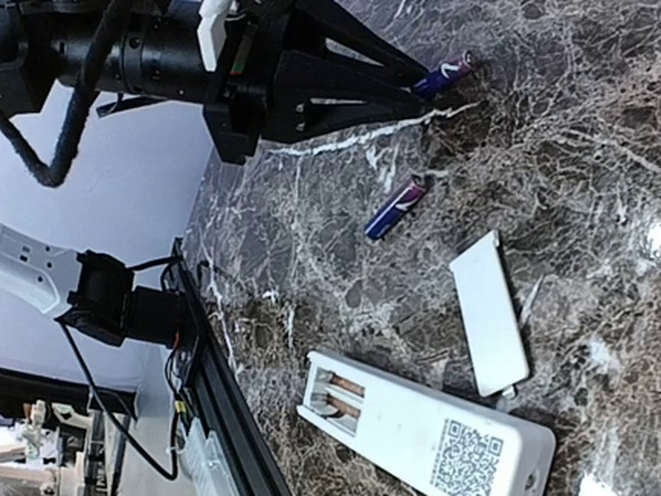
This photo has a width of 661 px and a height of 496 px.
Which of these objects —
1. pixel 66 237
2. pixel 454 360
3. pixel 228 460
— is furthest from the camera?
pixel 66 237

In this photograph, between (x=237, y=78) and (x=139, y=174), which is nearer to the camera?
(x=237, y=78)

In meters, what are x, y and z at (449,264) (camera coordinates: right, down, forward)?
(0.051, 0.007, 0.222)

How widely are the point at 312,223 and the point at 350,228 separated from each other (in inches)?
2.12

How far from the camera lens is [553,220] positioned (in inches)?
6.94

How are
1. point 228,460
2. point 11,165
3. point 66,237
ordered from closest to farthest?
point 228,460
point 11,165
point 66,237

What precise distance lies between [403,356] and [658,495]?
0.135 m

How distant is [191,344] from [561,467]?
1.439ft

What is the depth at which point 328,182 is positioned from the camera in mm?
350

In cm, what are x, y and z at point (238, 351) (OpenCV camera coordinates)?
(-7.7, 8.6, 42.6)

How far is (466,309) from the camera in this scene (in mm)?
200

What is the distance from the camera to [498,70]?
222 millimetres

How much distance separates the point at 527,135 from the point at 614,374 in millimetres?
103

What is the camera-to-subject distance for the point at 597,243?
157 millimetres

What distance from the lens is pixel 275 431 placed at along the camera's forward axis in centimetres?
33.1

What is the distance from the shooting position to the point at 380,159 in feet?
0.973

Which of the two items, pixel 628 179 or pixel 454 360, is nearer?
pixel 628 179

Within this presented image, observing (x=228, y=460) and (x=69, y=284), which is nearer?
(x=228, y=460)

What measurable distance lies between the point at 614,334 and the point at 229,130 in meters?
0.186

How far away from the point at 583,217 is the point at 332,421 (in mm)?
146

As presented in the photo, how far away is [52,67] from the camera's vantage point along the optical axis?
252mm

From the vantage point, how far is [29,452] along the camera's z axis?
1.123 meters

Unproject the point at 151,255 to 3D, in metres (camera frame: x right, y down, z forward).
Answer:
(-0.276, 0.010, 0.778)
